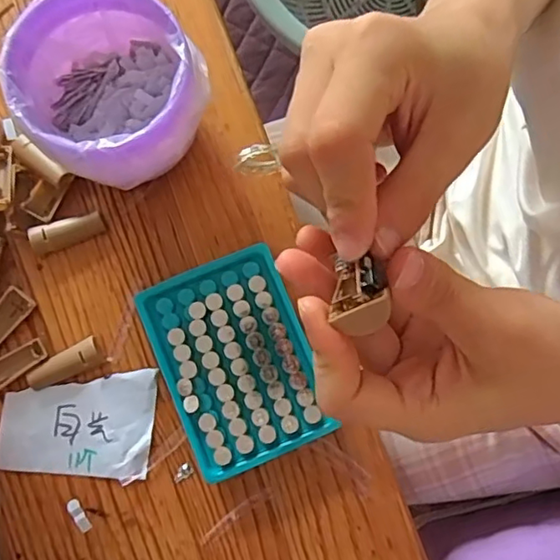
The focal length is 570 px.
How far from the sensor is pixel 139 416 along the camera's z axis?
37.8 cm

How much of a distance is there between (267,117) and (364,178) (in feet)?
1.294

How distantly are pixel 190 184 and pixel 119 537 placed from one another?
0.243m

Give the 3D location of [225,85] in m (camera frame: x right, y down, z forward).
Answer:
(-0.041, -0.145, 0.424)

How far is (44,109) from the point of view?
0.374 meters

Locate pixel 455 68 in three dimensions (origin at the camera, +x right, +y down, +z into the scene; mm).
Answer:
(56, -68, 182)

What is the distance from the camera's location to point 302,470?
379 mm

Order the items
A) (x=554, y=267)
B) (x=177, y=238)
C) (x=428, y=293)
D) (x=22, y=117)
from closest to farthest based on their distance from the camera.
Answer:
(x=428, y=293), (x=22, y=117), (x=554, y=267), (x=177, y=238)

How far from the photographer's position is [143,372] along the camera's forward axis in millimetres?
383

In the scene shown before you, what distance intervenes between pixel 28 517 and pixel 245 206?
251mm

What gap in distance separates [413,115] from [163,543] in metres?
0.313

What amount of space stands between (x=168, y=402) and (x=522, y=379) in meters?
0.255

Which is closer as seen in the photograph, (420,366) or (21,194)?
(420,366)

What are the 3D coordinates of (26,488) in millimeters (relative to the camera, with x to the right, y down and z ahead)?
(-165, 136, 370)

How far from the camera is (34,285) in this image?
39.3cm

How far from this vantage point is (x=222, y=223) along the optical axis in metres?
0.406

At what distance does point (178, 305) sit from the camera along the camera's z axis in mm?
379

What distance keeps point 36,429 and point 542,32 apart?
0.387 meters

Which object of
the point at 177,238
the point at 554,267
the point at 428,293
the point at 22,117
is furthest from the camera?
the point at 177,238

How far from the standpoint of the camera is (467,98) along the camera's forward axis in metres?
0.185

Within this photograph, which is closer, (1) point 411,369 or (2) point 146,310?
(1) point 411,369

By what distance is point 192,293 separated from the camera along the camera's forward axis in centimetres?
38.1

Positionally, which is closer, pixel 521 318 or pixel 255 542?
pixel 521 318
